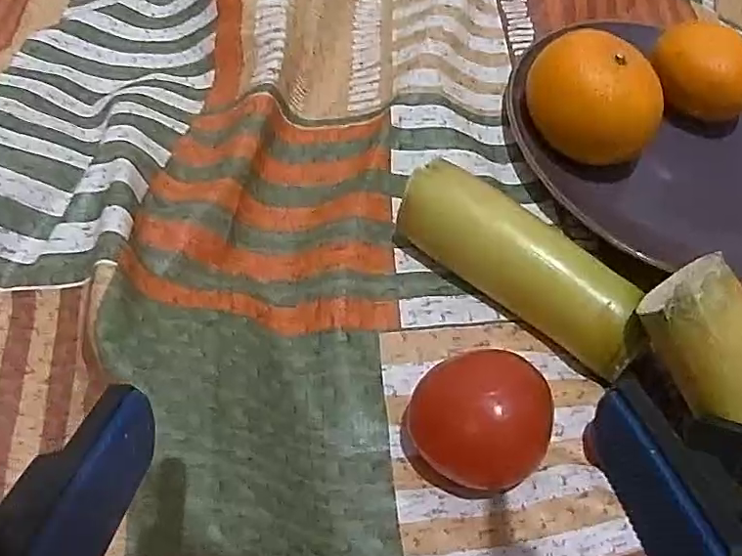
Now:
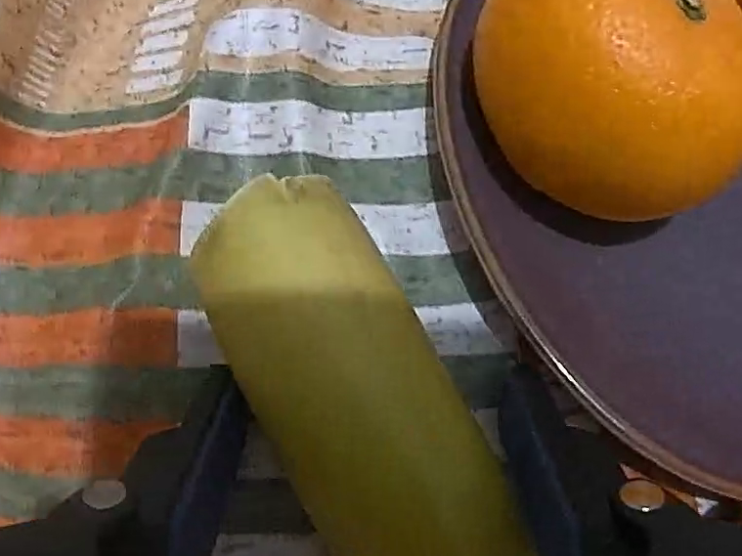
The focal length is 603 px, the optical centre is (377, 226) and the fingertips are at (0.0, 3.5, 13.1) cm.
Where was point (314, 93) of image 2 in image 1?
[451, 107]
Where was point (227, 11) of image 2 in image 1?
[402, 71]
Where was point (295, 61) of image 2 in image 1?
[441, 91]
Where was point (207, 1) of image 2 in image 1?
[387, 69]
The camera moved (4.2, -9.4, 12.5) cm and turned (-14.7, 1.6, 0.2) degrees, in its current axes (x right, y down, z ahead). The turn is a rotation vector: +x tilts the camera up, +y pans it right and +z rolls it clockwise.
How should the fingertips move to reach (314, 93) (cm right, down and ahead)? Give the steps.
In image 1: (451, 107)
Lens distortion: small
With the camera's turn undone = (451, 107) rotated by (14.7, -1.6, -0.2) degrees = (439, -66)
Parallax in y = -66 − 93 = -159 px
Pixels from centre = -66 − 226 = -292 px
Depth = (focal length × move down − pixels from centre × move ahead) ÷ parallax = (603 × (-9.4) − (-292) × 12.5) ÷ (-159) = (-5668.2 − (-3650)) ÷ (-159) = -2018.2 ÷ (-159) = 12.7 cm
Right of the camera = (x − centre x) × depth ÷ focal length = (314 − 377) × 12.7 ÷ 603 = -1.3 cm
Down from the camera = (y − centre y) × depth ÷ focal length = (93 − 226) × 12.7 ÷ 603 = -2.8 cm
From the fingertips = (right, down, depth) − fingertips = (-1.3, -2.8, 12.7) − (0.0, 3.5, 13.1) = (-1.3, -6.3, -0.4) cm
Between the fingers? no
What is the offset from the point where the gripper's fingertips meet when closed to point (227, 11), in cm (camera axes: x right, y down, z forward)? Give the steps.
In image 1: (402, 71)
Lens distortion: too large to triangulate
Depth by eye ≈ 13.8 cm
Right of the camera ≈ -3.7 cm
Down from the camera ≈ -5.3 cm
From the fingertips = (right, down, depth) − fingertips = (-3.7, -5.3, 13.8) − (0.0, 3.5, 13.1) = (-3.7, -8.8, 0.7) cm
Between the fingers? no
